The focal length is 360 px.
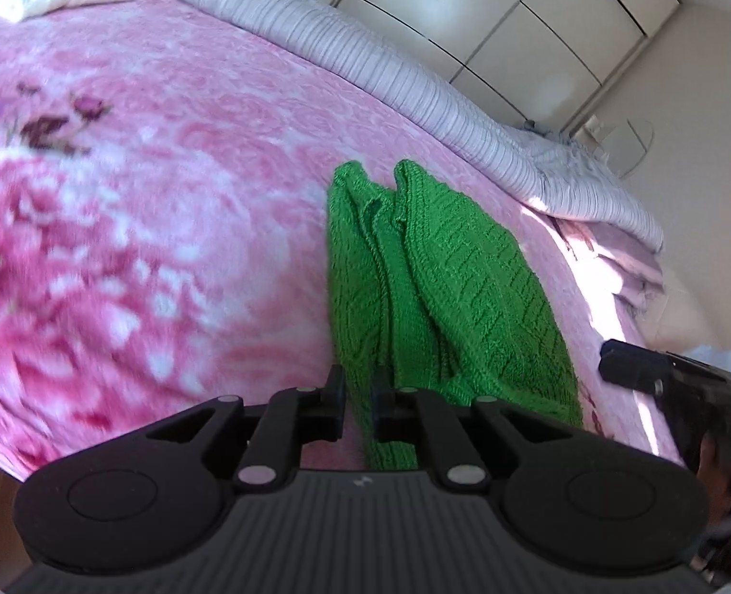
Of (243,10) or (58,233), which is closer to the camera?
(58,233)

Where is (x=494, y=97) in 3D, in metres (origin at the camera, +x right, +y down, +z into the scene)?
(0.716, -1.097, 1.674)

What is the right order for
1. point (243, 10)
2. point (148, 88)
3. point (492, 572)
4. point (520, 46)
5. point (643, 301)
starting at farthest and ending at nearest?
point (520, 46)
point (643, 301)
point (243, 10)
point (148, 88)
point (492, 572)

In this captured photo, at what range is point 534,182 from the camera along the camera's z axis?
32.84 inches

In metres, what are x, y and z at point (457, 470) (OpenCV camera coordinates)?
(0.018, 0.033, 0.062)

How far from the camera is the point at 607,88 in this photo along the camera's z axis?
1.505 metres

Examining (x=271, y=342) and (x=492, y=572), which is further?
(x=271, y=342)

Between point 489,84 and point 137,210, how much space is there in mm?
1993

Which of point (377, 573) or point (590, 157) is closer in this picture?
point (377, 573)

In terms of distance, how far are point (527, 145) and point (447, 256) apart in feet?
3.500

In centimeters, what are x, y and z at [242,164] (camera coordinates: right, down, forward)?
(-9.9, -10.6, 26.3)

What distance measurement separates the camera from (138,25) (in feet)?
1.106

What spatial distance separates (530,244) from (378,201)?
533mm

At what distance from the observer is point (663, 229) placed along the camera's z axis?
1.101 m

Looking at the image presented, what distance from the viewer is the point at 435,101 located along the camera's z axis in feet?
2.353

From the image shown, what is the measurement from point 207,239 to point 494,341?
0.173 meters

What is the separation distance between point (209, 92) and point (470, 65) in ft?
5.717

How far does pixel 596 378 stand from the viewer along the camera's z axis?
477mm

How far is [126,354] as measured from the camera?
4.92 inches

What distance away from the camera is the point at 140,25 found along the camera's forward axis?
1.112 feet

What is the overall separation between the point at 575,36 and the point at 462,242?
2088 mm

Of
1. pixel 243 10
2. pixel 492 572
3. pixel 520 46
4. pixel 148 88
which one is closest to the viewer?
pixel 492 572

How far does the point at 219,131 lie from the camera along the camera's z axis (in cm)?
27.9
